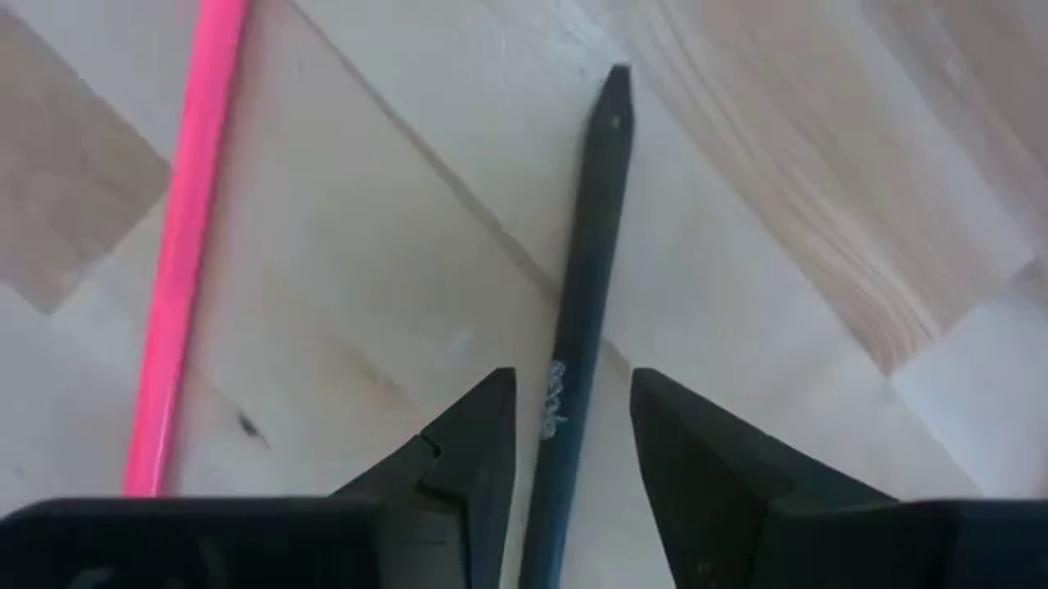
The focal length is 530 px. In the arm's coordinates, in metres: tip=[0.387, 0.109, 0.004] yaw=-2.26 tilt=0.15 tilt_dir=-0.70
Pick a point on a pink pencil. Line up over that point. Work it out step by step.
Pink pencil: pixel (216, 38)
Spot straight below the gripper: (570, 368)
Offset right in the picture: about -0.073 m
Offset up in the picture: about 0.070 m
Picture right, in the arm's axes = (cos(yaw), sin(yaw)) = (cos(-2.26), sin(-2.26)) = (-0.636, -0.772)
Picture up, in the arm's axes = (-sin(yaw), cos(yaw)) = (0.772, -0.636)
Move = offset right * picture right + offset up * picture up = -0.073 * (-0.636, -0.772) + 0.070 * (0.772, -0.636) = (0.100, 0.012) m
Goal = tip + move = (0.387, 0.109) + (0.100, 0.012) = (0.487, 0.121) m
Distance to move = sqrt(0.100^2 + 0.012^2) = 0.101 m
Already lined up (within 0.02 m)? 0.101 >= 0.02, so no
